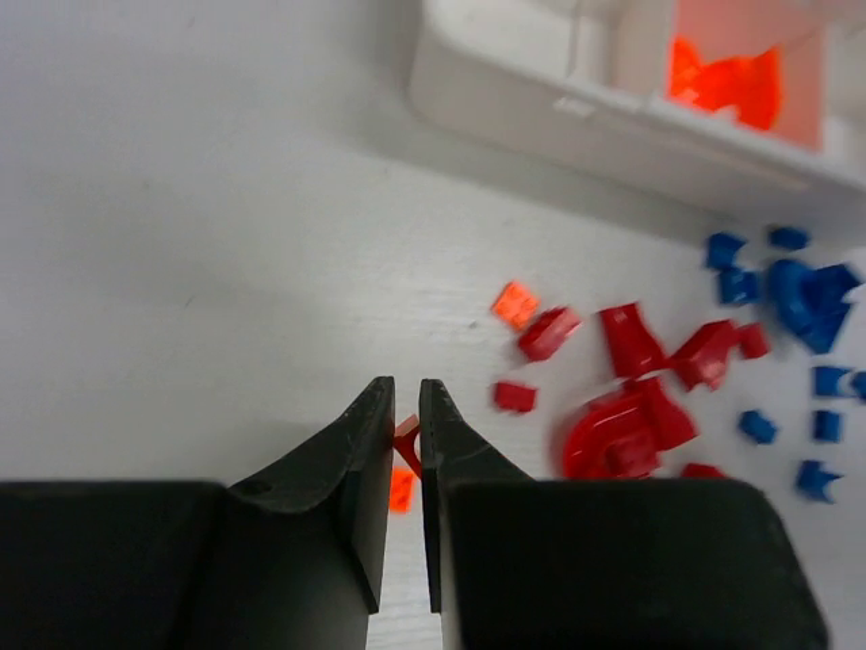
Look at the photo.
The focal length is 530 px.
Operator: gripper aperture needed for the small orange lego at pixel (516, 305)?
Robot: Just about 1.6 centimeters.
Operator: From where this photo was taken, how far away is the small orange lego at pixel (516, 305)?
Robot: 22.7 centimeters, roughly.
